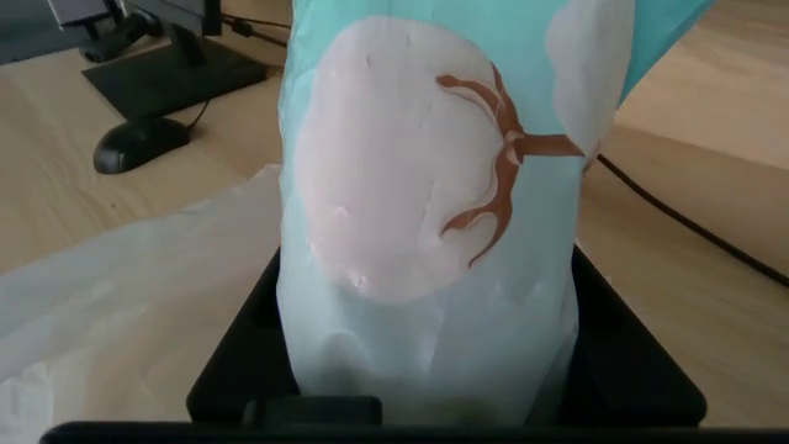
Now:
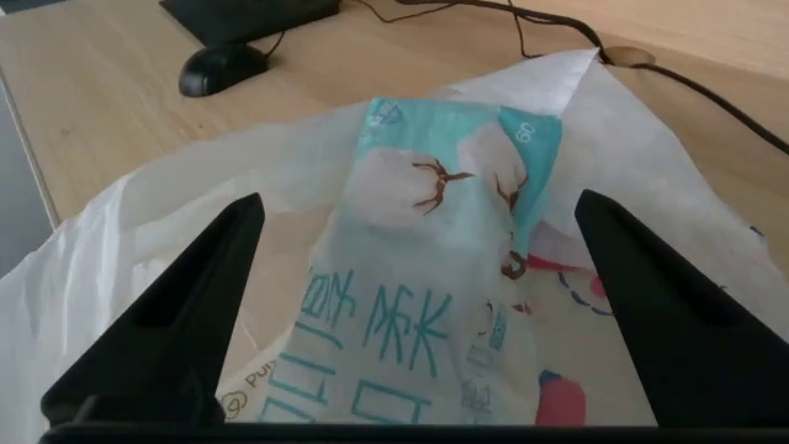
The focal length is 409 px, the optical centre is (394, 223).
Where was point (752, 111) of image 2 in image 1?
[641, 167]
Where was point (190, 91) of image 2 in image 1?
[105, 168]
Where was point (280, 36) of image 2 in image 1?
[204, 105]
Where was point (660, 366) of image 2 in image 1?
on the gripper
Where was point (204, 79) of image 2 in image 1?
[120, 155]
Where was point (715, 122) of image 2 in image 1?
[610, 179]
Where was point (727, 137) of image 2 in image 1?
[621, 194]
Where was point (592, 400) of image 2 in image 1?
out of view
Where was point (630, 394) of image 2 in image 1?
out of view
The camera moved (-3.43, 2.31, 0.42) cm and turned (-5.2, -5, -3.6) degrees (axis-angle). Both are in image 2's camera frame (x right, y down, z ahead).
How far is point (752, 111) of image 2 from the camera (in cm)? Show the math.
Match in image 1: (641, 167)
Lens distortion: small
With the camera's turn undone = (641, 167) rotated by (5.2, 5, 3.6) degrees = (702, 142)
Shift in x = 702 - 752 = -50 px
Pixels from centre = 702 - 394 = 308 px
Depth = (focal length × move right - pixels from centre × move ahead) / shift = (409 × (-3.43) - 308 × 0.42) / (-50) = (-1402.87 - 129.36) / (-50) = -1532.23 / (-50) = 30.6 cm
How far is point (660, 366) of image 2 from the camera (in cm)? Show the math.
Match in image 1: it moves with the camera, so can't triangulate
Estimated depth ≈ 8.7 cm
